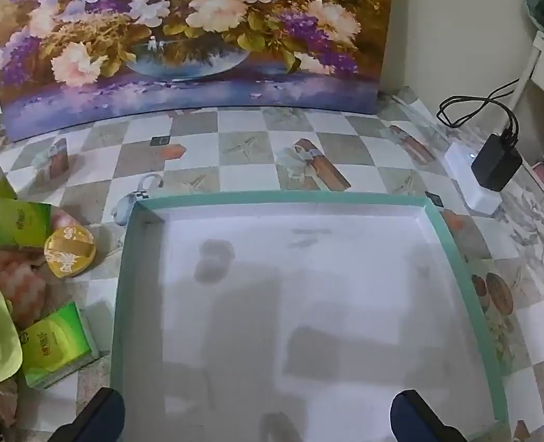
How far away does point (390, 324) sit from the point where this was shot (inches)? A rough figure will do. 10 inches.
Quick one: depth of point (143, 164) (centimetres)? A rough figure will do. 35 centimetres.
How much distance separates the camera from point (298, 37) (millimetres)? 401 millimetres.
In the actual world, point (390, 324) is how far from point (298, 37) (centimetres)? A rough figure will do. 39 centimetres.
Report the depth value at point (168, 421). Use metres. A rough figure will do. 0.18 metres.
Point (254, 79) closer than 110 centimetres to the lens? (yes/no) Yes.
